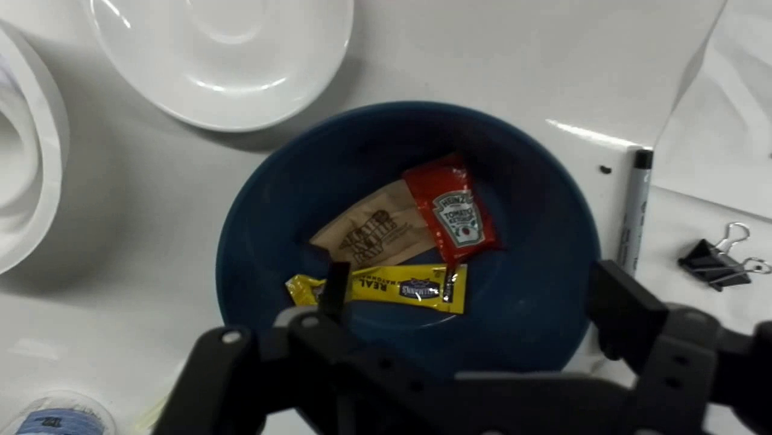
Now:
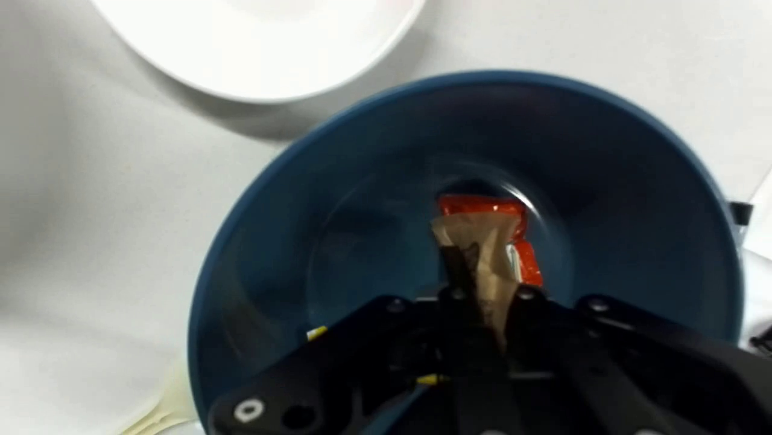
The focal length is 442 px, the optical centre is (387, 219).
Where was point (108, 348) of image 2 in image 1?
[177, 309]
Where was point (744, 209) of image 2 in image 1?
[646, 155]
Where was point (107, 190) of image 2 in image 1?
[158, 201]
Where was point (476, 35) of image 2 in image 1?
[399, 52]
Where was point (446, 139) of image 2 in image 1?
[373, 141]
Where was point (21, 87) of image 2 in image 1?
[91, 139]
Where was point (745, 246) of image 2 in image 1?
[653, 184]
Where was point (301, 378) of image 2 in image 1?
on the gripper
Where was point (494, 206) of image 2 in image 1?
[427, 181]
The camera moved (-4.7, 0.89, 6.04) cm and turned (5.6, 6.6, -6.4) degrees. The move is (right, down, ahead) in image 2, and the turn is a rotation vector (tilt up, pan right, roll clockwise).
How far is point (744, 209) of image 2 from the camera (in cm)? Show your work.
Same point in image 1: (646, 155)
Lens distortion: small
Corrected for the turn = (646, 155) rotated by (-5.6, -6.6, 6.4) degrees = (583, 226)
Disparity in x = 583 - 744 = -161 px
Pixels from centre = 583 - 387 = 196 px
Depth = (focal length · move right - pixels from centre · move ahead) / disparity = (442 · (-4.7) - 196 · 6.04) / (-161) = (-2077.4 - 1183.84) / (-161) = -3261.24 / (-161) = 20.3 cm
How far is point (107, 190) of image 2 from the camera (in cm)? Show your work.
Same point in image 1: (158, 201)
Lens distortion: small
Corrected for the turn = (158, 201) rotated by (-5.6, -6.6, 6.4) degrees = (91, 214)
Disparity in y = 214 - 190 = 24 px
Pixels from centre = 214 - 219 = -5 px
Depth = (focal length · move down - pixels from centre · move ahead) / disparity = (442 · 0.89 - (-5) · 6.04) / 24 = (393.38 - (-30.2)) / 24 = 423.58 / 24 = 17.6 cm
